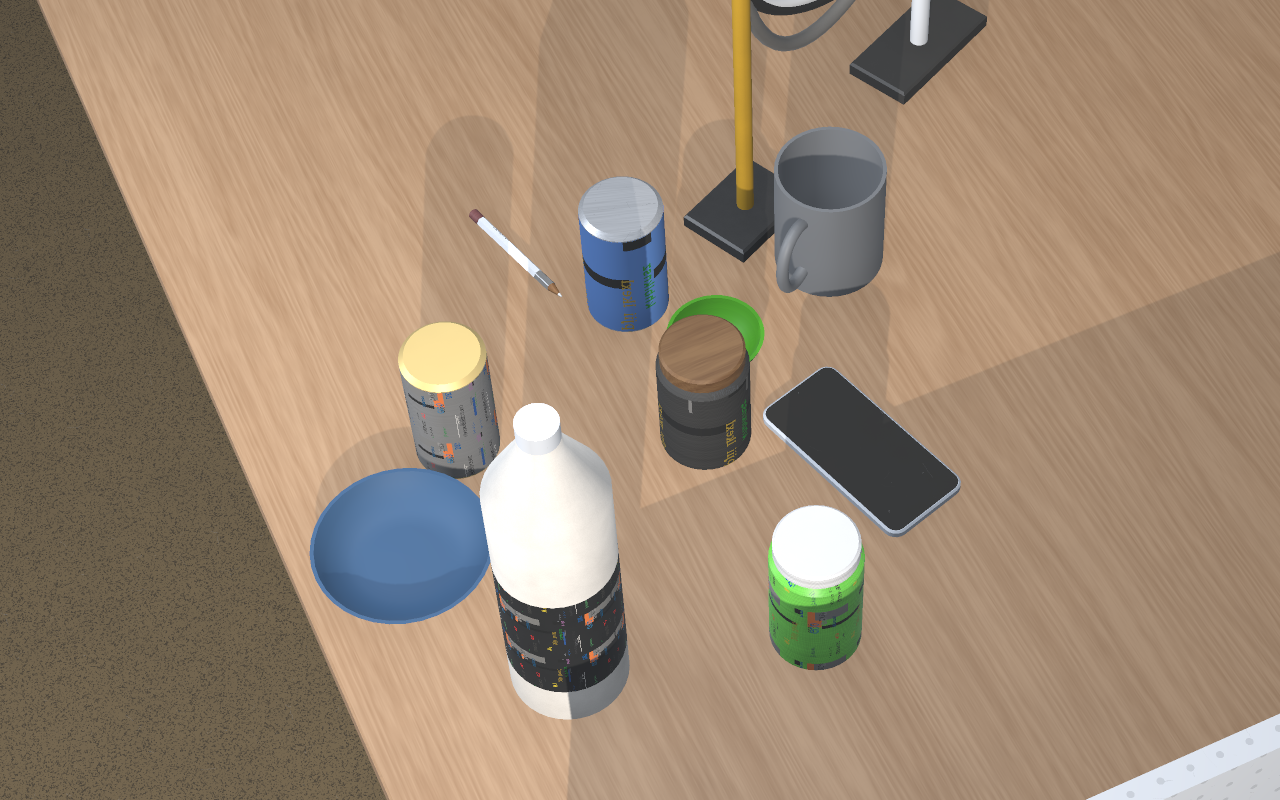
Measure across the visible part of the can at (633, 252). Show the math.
Real size ≈ 6.5 cm
Edge pixels: (582, 256), (665, 251)
Size in the image = √((665 - 582)² + (256 - 251)²) = 83 px
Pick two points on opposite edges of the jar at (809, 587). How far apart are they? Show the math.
Real size ≈ 6.7 cm
Edge pixels: (768, 587), (863, 587)
Size in the image = 863 - 768 = 95 px
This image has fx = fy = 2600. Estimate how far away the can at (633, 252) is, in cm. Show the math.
Distance from the camera = focal length × real size / size in the image = 2600 × 6.5 / 83 = 203.6 cm
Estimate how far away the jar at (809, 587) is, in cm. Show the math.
Distance from the camera = focal length × real size / size in the image = 2600 × 6.7 / 95 = 183.4 cm
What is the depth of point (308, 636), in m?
2.893
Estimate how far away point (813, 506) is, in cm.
183.3
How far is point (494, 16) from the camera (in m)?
2.302
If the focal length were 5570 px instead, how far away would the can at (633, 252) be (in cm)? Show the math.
Distance from the camera = focal length × real size / size in the image = 5570 × 6.5 / 83 = 436.2 cm
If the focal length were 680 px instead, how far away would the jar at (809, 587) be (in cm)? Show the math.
Distance from the camera = focal length × real size / size in the image = 680 × 6.7 / 95 = 48.0 cm
